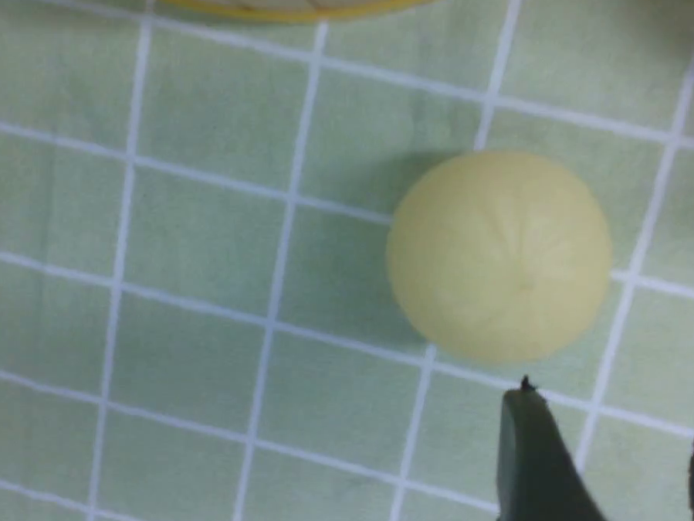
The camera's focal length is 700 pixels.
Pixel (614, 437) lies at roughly 8 in from the camera.
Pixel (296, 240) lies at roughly 8 in from the camera.
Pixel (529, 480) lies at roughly 3 in from the camera.
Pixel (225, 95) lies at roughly 8 in from the camera.
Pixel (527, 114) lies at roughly 7 in from the camera.
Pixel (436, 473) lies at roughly 8 in from the camera.
